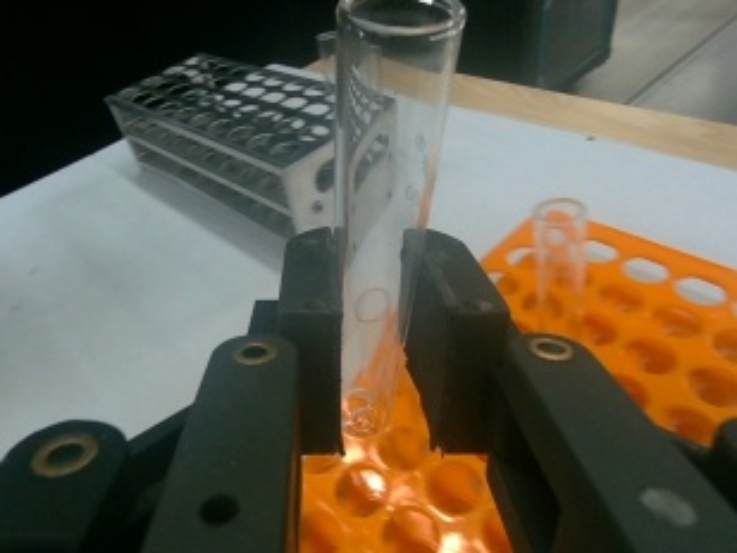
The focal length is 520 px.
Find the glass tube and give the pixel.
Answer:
(382,194)

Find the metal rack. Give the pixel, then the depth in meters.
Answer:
(246, 125), 0.344 meters

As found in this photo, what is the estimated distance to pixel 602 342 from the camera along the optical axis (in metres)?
0.22

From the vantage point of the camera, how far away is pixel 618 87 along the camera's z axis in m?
1.94

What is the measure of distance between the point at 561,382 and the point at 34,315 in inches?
14.70

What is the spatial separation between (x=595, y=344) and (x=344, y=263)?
0.536 feet

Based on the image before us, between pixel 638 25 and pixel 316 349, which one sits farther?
pixel 638 25

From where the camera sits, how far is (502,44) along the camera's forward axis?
151.7 cm

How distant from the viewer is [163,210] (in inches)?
16.46

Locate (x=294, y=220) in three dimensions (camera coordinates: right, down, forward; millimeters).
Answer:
(-47, -35, 324)

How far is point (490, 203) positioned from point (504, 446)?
30.6 centimetres

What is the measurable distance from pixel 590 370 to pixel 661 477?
2.0 centimetres

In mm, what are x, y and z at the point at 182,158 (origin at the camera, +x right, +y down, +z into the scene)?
(-144, -91, 391)

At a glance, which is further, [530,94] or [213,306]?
[530,94]

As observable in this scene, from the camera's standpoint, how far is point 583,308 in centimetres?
22.5

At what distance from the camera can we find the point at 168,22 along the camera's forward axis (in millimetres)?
814

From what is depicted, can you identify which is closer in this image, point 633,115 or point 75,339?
point 75,339

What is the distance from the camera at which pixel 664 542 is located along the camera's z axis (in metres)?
0.05

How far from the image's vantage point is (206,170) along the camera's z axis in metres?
0.37
